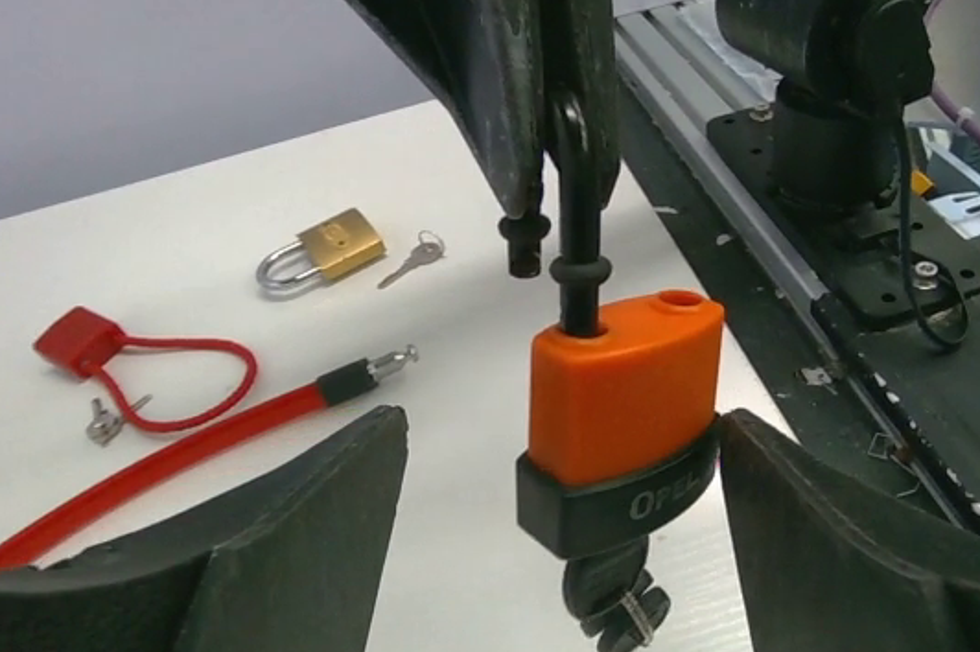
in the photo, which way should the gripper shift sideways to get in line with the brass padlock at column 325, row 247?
left
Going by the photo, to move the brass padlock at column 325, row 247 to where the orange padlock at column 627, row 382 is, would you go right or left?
right
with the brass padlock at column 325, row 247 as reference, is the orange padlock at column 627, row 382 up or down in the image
down
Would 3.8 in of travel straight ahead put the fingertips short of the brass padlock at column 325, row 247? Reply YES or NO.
YES.
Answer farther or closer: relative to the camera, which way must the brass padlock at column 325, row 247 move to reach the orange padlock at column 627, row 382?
closer
